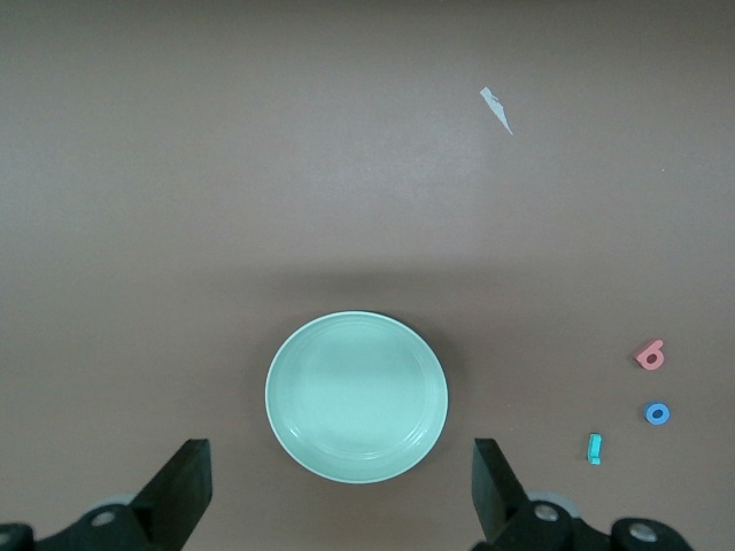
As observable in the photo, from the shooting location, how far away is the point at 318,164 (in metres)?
0.47

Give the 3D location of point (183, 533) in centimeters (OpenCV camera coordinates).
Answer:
(-5.4, 7.3, 12.7)

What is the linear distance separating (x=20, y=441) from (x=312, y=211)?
457mm

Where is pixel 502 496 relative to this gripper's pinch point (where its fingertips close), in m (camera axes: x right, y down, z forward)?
(0.044, -0.006, -0.049)

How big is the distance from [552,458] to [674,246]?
0.27 m

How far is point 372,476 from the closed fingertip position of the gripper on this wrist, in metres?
0.37

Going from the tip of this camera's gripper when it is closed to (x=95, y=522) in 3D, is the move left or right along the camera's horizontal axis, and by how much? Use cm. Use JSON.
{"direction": "left", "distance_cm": 5.3}

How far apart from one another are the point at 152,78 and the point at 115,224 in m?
0.16

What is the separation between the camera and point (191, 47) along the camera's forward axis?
17.88 inches

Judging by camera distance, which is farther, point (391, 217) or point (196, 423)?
point (196, 423)

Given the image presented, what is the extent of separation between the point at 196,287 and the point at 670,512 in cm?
60.1

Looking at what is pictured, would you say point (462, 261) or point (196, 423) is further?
point (196, 423)

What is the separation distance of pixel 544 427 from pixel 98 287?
531 mm

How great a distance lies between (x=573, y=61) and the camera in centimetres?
44.0

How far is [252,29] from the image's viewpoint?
0.45m

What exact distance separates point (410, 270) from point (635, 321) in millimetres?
250

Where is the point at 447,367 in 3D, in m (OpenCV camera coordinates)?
(0.085, 0.098, 0.497)

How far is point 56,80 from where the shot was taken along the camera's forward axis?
466 millimetres

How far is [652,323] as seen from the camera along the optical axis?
47.8cm

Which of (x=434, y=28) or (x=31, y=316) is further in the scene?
(x=31, y=316)

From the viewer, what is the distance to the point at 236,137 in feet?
1.53

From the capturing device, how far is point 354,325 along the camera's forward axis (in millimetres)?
486

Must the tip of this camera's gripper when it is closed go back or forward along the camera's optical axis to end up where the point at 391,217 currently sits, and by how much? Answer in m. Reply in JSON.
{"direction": "forward", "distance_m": 0.309}

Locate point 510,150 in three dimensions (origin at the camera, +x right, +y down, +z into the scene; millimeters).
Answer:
(143, -133, 456)

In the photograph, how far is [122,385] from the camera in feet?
1.70
